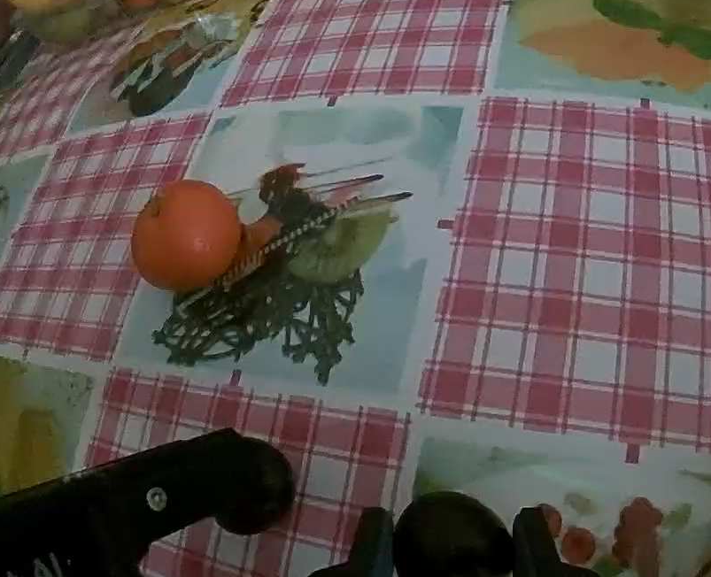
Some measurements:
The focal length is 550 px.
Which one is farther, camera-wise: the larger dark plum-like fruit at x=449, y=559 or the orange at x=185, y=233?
orange

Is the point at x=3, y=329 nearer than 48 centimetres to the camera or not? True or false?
True.

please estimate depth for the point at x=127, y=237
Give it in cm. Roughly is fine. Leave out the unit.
23

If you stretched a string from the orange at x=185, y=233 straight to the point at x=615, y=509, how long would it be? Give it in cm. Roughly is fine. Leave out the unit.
15

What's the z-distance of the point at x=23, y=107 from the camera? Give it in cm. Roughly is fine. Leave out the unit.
34

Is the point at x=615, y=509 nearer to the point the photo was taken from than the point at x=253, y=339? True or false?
True.

